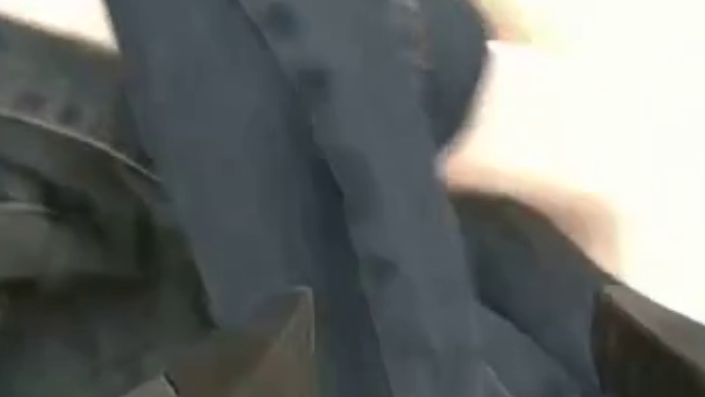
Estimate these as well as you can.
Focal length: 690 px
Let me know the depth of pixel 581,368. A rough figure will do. 10 in.
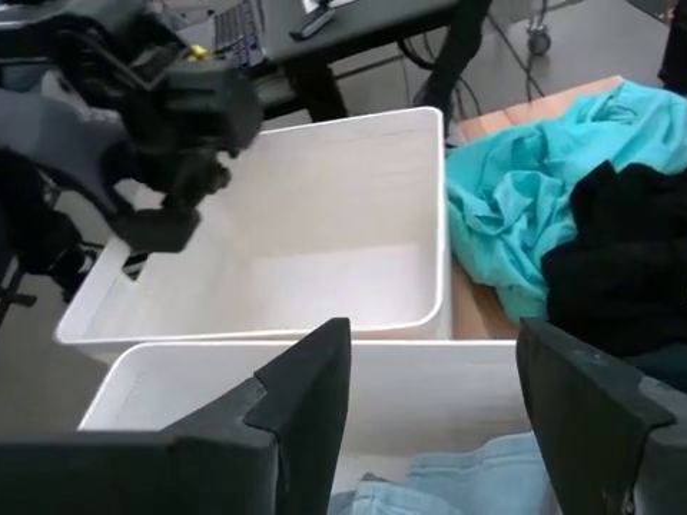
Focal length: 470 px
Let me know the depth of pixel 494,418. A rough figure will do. 15 in.
